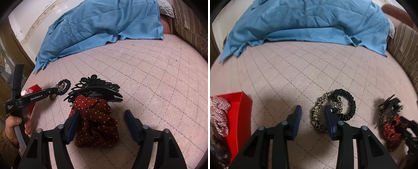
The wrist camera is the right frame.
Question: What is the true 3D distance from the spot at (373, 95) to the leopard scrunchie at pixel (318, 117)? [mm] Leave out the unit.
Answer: 134

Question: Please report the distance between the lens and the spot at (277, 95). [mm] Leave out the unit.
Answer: 132

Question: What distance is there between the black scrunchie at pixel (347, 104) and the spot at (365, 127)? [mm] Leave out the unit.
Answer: 71

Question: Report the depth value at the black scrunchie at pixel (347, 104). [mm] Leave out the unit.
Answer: 131

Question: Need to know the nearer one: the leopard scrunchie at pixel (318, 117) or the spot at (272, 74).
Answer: leopard scrunchie at pixel (318, 117)

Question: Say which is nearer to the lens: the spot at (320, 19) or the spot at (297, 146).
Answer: spot at (297, 146)

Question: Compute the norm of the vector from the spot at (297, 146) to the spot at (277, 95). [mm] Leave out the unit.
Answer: 91

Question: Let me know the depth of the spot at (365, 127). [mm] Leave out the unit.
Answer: 61

